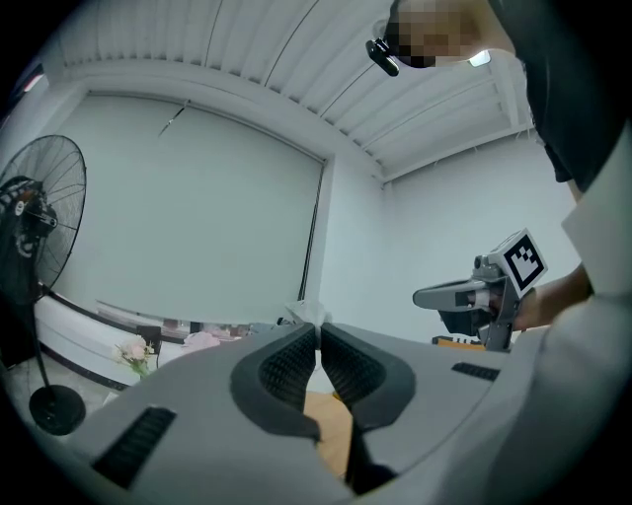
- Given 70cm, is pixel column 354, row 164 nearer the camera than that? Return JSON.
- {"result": false}
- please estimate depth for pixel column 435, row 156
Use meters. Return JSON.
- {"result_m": 1.327}
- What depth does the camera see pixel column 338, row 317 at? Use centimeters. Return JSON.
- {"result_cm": 127.2}
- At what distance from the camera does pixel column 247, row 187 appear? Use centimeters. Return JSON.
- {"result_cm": 114.3}
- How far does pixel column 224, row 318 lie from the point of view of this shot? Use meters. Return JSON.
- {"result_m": 0.969}
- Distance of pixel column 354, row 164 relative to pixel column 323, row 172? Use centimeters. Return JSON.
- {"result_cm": 40.6}
